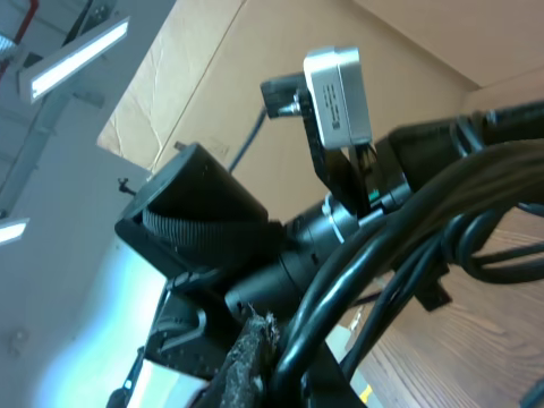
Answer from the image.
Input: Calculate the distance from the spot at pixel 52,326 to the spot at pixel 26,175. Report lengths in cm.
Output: It's about 134.8 centimeters.
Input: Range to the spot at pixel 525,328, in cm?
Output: Roughly 53.4 centimeters from the viewpoint.
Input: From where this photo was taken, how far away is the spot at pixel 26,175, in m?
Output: It's 3.123 meters away.
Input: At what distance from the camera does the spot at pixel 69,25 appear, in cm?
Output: Roughly 285.5 centimeters.
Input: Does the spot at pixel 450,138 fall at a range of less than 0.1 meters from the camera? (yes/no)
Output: No.
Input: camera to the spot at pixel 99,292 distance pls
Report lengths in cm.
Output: I'd say 335.3 centimeters.
